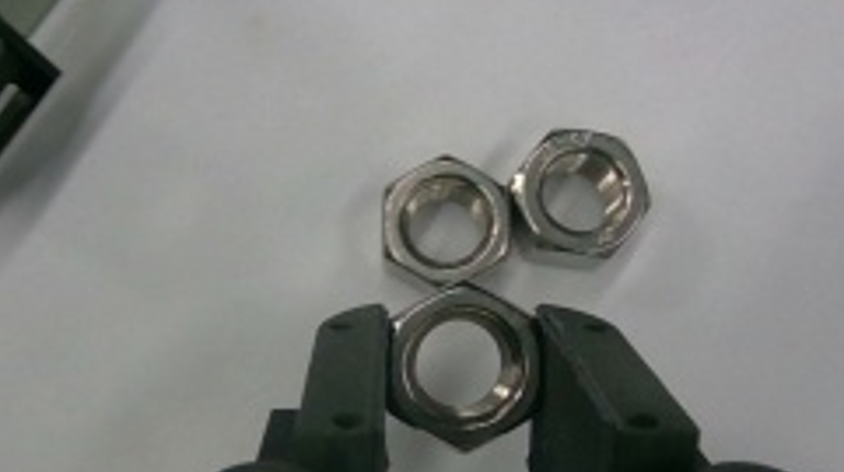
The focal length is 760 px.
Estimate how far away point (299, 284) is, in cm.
13.4
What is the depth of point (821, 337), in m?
0.133
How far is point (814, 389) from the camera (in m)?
0.132
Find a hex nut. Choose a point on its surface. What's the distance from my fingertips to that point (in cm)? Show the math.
Where the fingertips would meet: at (462, 369), depth ≈ 11.4 cm
Hex nut: at (464, 424), depth ≈ 9.7 cm
Forward = object depth − fingertip depth = 9.7 − 11.4 = -1.7 cm
Right of the fingertips ≈ -0.1 cm
Down from the fingertips ≈ 0.6 cm
Total distance = √(forward² + right² + down²) = √((-1.7)² + (-0.1)² + 0.6²) = 1.8 cm
